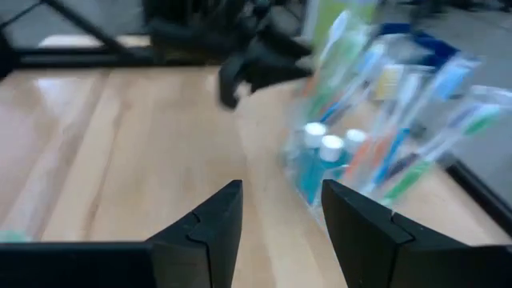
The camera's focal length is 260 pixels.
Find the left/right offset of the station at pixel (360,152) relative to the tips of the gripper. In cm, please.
Right 10.2 cm
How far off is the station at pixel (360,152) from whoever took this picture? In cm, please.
28.1 cm
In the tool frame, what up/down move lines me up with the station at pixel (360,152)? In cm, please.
Down 5.0 cm
